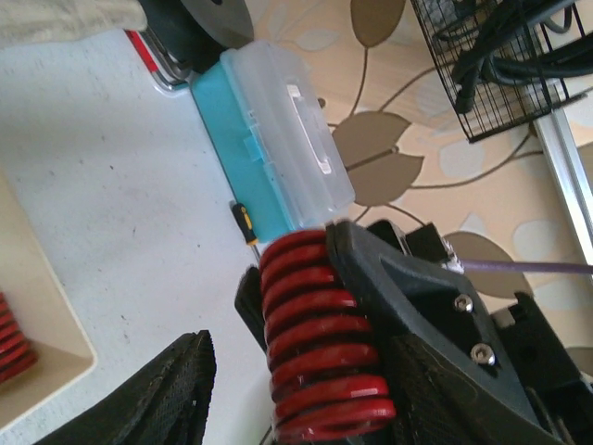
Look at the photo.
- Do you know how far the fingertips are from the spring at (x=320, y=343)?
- Estimated at 0.8cm.
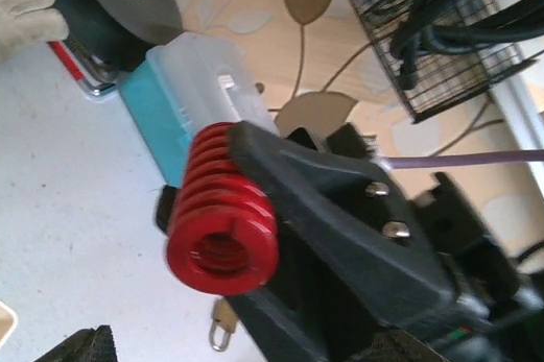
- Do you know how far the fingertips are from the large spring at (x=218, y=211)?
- Estimated at 3.7cm.
